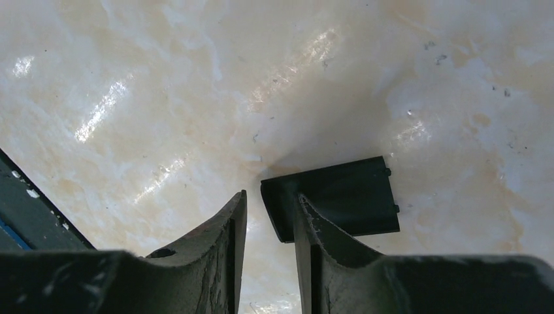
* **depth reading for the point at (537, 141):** 11.2cm.
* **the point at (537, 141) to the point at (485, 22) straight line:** 5.2cm.
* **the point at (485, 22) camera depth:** 10.2cm.
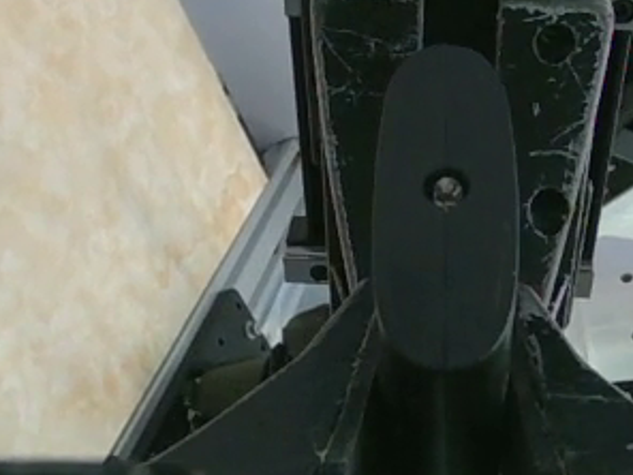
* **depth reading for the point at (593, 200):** 21.2cm.
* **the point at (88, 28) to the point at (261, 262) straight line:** 23.2cm.
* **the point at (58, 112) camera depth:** 58.0cm.
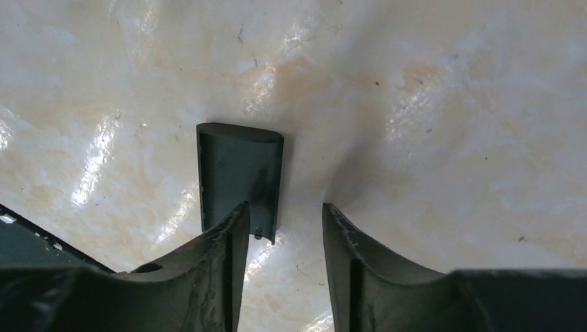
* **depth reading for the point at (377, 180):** 14.0cm.
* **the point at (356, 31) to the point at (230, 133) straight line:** 6.7cm.
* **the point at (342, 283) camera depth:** 8.7cm.
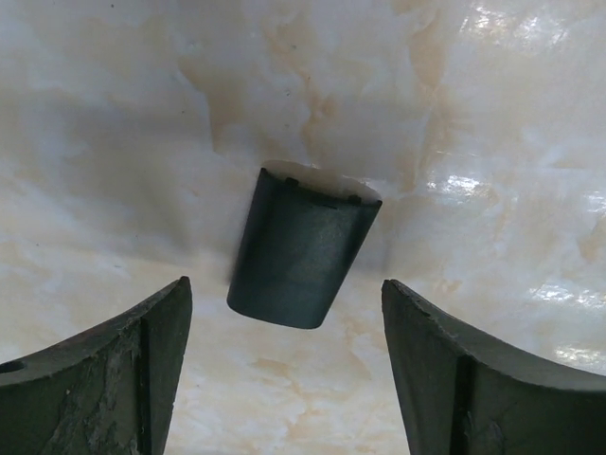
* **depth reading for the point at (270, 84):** 11.0cm.
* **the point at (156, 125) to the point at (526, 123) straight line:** 10.5cm.
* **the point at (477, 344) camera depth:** 8.8cm.
